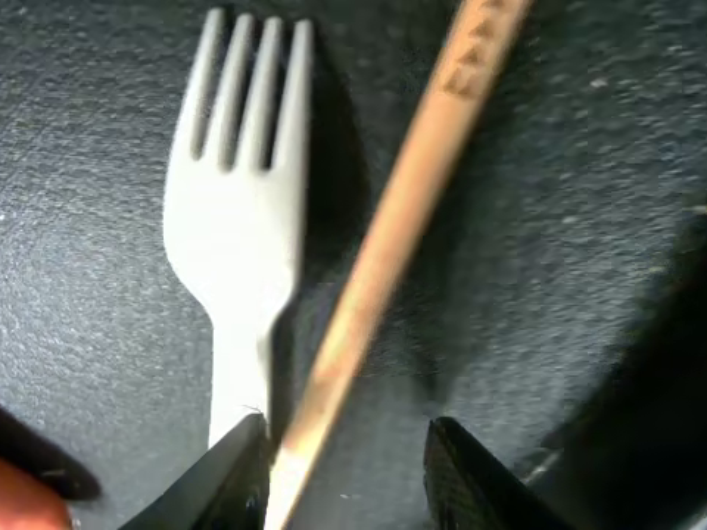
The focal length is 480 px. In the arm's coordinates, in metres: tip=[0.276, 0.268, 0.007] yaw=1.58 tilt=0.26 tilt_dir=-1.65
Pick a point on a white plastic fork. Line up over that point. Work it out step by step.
White plastic fork: at (239, 206)
Going straight down, the gripper lands at: (361, 399)
Error right in the picture ≈ -0.022 m
Error up in the picture ≈ 0.044 m
Picture right, in the arm's axes = (cos(yaw), sin(yaw)) = (cos(1.58), sin(1.58)) = (-0.009, 1.000)
Picture up, in the arm's axes = (-sin(yaw), cos(yaw)) = (-1.000, -0.009)
Move = error right × picture right + error up × picture up = -0.022 × (-0.009, 1.000) + 0.044 × (-1.000, -0.009) = (-0.044, -0.022) m
Goal = tip + move = (0.276, 0.268) + (-0.044, -0.022) = (0.232, 0.246) m
Distance to move = √((-0.044)² + (-0.022)²) = 0.049 m
Lined up before moving (within 0.02 m)? 0.049 ≥ 0.02, so no
